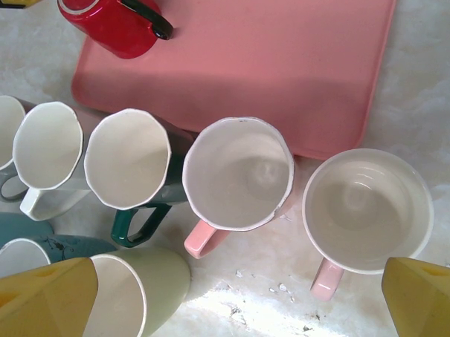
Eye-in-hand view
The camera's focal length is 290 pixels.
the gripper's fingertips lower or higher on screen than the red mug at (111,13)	lower
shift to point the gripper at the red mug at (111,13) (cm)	left: 14.0 and up: 8.1
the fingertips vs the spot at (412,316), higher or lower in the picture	higher
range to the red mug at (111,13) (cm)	32.2
